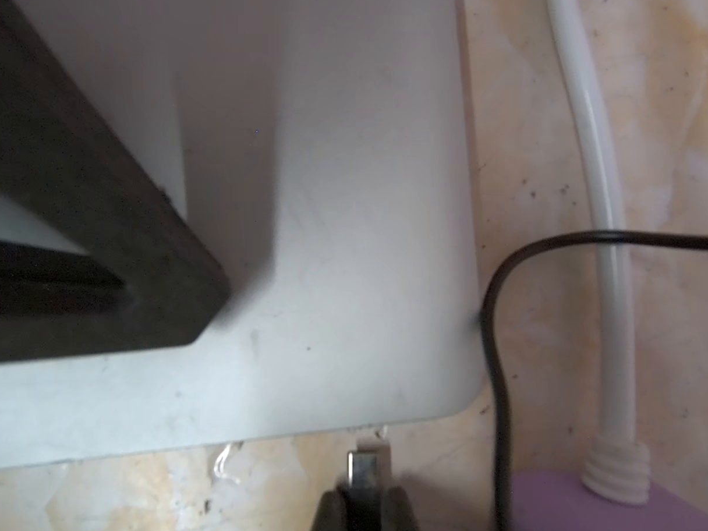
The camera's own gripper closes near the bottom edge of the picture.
- i need the depth for the charger plug seen at (364, 473)
Use a full sentence.
- The charger plug seen at (364, 473) has a depth from the camera of 9.7 centimeters.
- In the gripper's own frame, what is the left/right and up/down move toward the charger plug seen at (364, 473)? Use a full sentence.
- Along its own axes, the gripper should go toward the charger plug seen at (364, 473) by 0.1 centimeters right and 0.9 centimeters up.
